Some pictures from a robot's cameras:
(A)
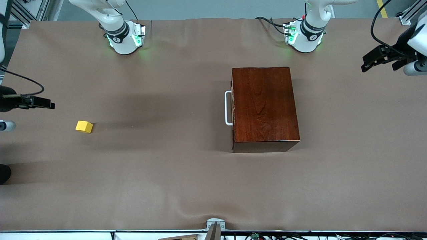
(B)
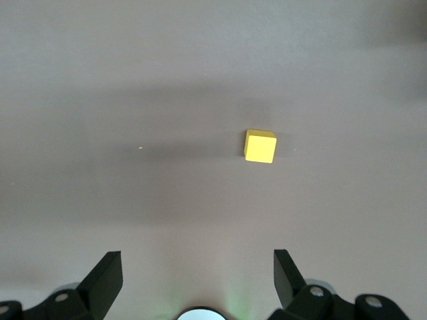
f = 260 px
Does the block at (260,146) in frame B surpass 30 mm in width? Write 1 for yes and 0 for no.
1

